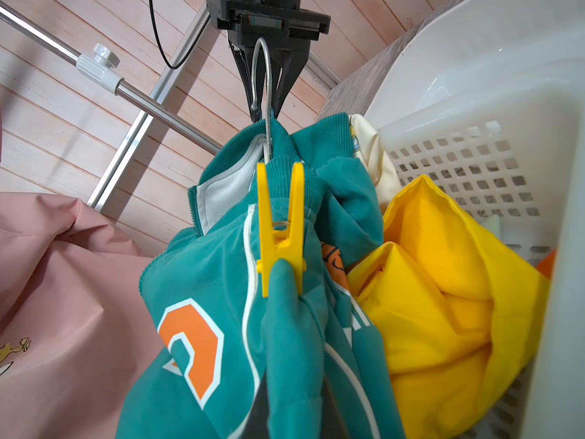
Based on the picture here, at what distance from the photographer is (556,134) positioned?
0.12 metres

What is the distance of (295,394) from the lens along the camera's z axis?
0.06 m

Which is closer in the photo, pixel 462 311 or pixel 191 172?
pixel 462 311

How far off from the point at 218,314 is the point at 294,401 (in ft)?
0.24

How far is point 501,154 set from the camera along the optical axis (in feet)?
0.50

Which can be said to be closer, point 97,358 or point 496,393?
point 496,393

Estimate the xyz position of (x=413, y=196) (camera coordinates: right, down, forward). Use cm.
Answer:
(8.4, -1.5, 17.1)

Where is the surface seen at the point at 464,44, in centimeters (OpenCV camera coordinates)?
(20.5, -19.4, 29.6)

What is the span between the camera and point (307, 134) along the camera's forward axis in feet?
0.70

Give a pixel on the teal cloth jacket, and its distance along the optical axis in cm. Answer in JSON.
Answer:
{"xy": [217, 274], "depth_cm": 13.2}

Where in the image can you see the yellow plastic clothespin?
(282, 243)

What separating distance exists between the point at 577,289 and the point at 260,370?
0.11m

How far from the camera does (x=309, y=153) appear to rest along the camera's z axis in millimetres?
213

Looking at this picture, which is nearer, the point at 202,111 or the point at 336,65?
the point at 202,111

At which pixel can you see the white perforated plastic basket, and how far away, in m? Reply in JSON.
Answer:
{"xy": [581, 228], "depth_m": 0.082}

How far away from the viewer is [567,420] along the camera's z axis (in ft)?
0.22

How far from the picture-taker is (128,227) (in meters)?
0.61

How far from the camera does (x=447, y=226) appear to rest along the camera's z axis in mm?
159

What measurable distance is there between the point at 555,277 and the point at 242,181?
0.560 ft

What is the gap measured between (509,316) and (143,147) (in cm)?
72.2
